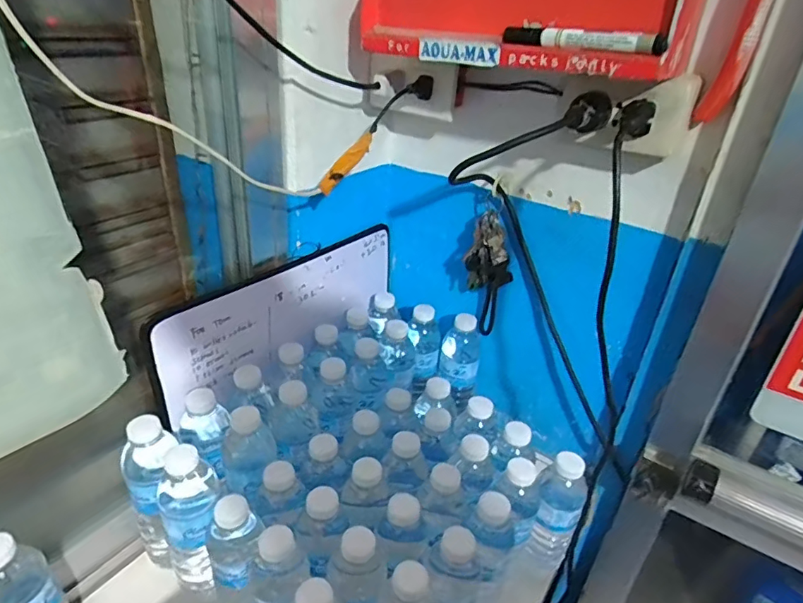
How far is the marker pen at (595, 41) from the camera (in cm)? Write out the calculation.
Opposite edges: (502, 34), (668, 45)
Actual size across the view ≈ 14.2 cm
Apparent size = √((668 - 502)² + (45 - 34)²) = 166 px
Focal length ≈ 510 px
Depth = focal length · actual size / apparent size = 510 · 14.2 / 166 = 43.6 cm
